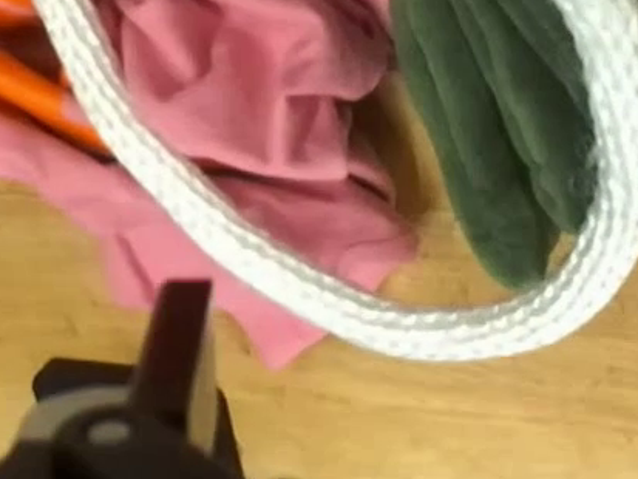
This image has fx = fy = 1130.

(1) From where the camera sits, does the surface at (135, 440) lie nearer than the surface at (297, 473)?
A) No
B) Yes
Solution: B
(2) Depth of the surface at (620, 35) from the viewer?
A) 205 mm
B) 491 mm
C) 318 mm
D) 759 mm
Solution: A
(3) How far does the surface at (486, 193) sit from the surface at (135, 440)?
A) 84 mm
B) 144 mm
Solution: B
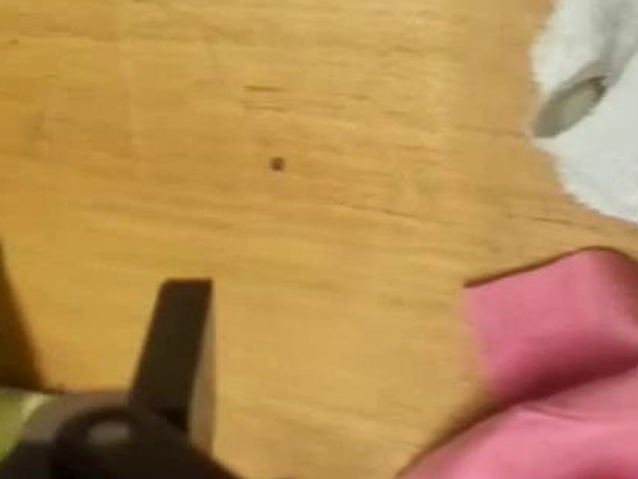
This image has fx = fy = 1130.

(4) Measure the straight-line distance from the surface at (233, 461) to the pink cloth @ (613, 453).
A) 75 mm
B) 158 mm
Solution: B
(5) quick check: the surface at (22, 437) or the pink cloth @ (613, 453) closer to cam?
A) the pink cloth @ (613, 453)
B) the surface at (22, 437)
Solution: A
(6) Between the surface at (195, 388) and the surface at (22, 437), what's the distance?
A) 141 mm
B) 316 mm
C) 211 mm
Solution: B
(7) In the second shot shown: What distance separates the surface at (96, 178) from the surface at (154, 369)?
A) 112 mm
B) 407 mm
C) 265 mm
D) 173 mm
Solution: C
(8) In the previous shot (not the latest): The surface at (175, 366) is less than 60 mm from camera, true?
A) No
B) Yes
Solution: A
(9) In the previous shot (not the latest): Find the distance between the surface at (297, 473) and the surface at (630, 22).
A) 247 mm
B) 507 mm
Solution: A
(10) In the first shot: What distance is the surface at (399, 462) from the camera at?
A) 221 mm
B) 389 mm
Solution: B
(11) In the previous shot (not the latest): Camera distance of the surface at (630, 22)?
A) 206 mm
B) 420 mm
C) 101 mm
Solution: A
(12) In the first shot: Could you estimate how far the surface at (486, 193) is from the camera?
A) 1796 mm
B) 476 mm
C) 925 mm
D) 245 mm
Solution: D
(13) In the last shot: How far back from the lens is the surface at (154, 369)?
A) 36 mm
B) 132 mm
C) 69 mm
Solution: B
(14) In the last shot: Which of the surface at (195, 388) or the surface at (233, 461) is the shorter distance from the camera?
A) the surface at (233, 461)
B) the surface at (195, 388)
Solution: B
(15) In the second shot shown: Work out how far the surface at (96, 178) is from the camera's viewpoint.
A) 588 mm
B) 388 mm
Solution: B
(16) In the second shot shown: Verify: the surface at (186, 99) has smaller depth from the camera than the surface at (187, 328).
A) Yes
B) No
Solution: B
